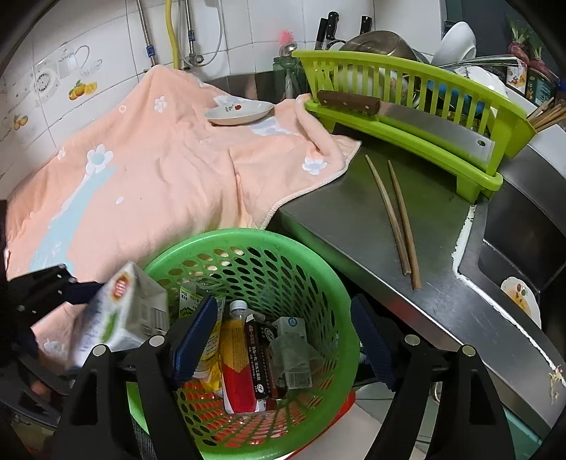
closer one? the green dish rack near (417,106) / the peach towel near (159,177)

The green dish rack.

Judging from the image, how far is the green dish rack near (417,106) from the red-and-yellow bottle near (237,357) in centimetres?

43.2 centimetres.

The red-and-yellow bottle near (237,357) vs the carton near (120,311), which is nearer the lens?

The carton.

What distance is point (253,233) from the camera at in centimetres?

27.0 centimetres.

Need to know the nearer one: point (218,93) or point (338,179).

Point (338,179).

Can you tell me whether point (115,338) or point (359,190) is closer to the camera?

Point (115,338).

